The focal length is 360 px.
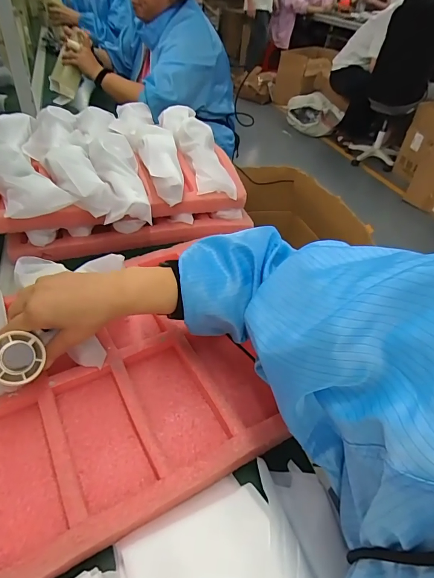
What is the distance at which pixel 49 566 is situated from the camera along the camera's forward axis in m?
0.279

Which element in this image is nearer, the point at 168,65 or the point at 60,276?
the point at 60,276

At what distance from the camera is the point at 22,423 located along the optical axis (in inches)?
14.56

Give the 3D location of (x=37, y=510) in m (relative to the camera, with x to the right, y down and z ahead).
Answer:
(-0.158, 0.195, 0.318)

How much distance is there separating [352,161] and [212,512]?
2589 millimetres

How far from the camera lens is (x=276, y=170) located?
131.6cm

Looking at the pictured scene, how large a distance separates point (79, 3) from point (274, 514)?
82.62 inches

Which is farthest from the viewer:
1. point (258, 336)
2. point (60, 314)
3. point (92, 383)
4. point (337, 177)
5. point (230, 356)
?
point (337, 177)

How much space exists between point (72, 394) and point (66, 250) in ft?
0.845

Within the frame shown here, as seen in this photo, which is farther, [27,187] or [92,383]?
[27,187]

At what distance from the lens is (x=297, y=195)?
140.5cm

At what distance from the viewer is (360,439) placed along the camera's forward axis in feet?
0.710

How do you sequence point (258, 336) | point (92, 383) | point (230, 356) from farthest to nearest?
point (230, 356) → point (92, 383) → point (258, 336)

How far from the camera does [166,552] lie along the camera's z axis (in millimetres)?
292

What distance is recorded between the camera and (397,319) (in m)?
0.204

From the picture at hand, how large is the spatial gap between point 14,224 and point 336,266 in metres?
0.438

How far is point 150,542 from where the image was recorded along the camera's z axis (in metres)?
0.298

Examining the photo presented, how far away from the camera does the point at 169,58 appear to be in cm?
105.0

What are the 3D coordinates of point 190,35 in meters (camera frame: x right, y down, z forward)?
(-0.079, -0.756, 1.058)

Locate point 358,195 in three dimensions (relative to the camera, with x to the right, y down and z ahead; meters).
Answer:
(0.806, -0.540, 2.114)

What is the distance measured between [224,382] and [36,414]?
0.209 m

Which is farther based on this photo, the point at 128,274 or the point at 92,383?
the point at 92,383

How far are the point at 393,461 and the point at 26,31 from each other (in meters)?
2.059
